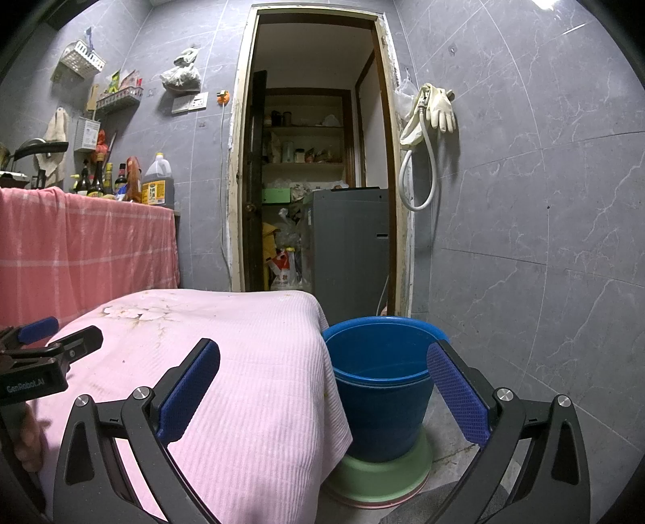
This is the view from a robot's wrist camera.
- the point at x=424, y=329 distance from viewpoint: 51 centimetres
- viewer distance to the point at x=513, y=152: 48 centimetres
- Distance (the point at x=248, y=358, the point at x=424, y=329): 41 centimetres
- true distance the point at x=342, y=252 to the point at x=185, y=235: 82 centimetres
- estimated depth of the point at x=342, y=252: 136 centimetres
